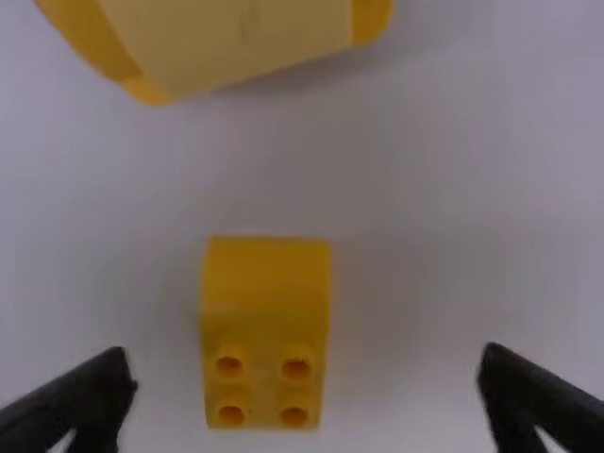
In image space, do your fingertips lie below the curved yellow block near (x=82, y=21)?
Yes.
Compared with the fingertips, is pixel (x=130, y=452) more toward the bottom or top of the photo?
Pixel (x=130, y=452) is closer to the bottom edge than the fingertips.
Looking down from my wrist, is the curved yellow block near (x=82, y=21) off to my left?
Yes.
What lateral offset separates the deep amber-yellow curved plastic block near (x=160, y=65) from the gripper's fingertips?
2.3 cm to the left to line up with the deep amber-yellow curved plastic block near (x=160, y=65).
